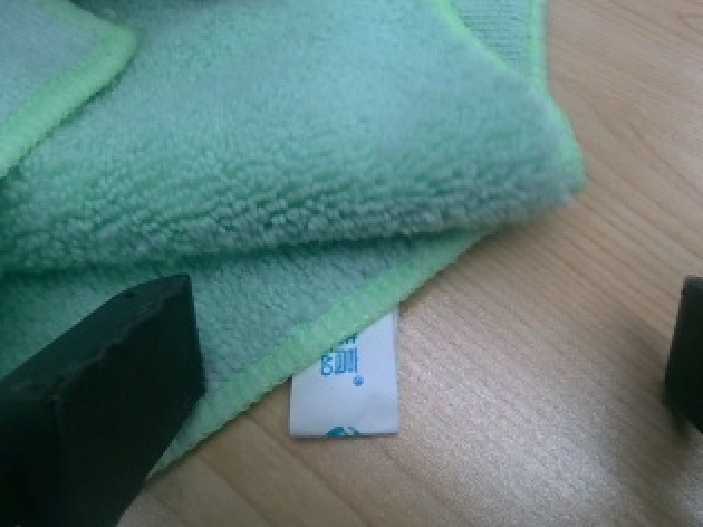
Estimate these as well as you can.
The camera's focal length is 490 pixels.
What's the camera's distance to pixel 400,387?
9.4 cm.
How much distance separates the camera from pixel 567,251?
Looks like 10.5 cm.
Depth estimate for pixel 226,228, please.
8.8 cm from the camera.
